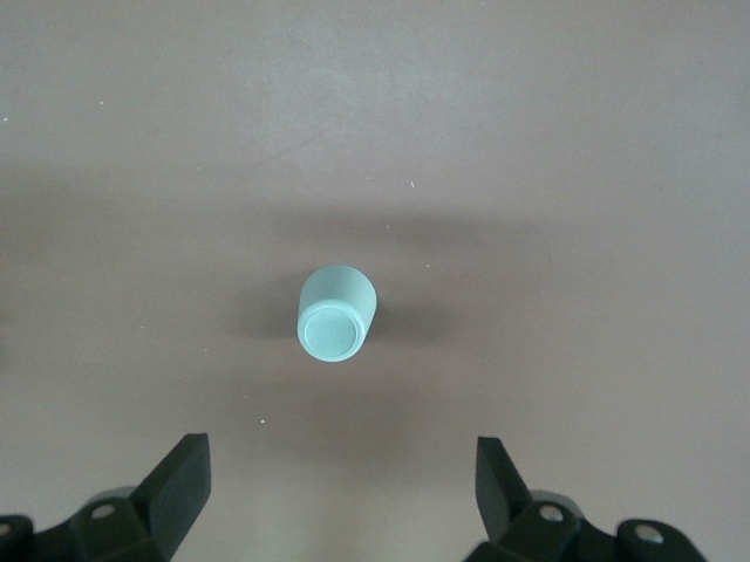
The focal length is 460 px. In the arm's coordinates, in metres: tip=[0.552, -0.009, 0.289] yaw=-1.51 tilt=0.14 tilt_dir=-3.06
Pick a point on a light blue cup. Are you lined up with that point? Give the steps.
Light blue cup: pixel (336, 299)
Spot straight below the gripper: (362, 267)
Gap right in the image ≈ -0.021 m
Gap up in the image ≈ -0.010 m
Image right, in the arm's axes = (cos(yaw), sin(yaw)) = (cos(-1.51), sin(-1.51)) = (0.061, -0.998)
Image up, in the arm's axes = (-sin(yaw), cos(yaw)) = (0.998, 0.061)
Move = gap right × image right + gap up × image up = -0.021 × (0.061, -0.998) + (-0.010) × (0.998, 0.061) = (-0.011, 0.020) m
New position = tip + move = (0.552, -0.009) + (-0.011, 0.020) = (0.541, 0.011) m
Distance to move = √((-0.011)² + 0.020²) = 0.023 m
Lined up (within 0.02 m)? 0.023 ≥ 0.02, so no
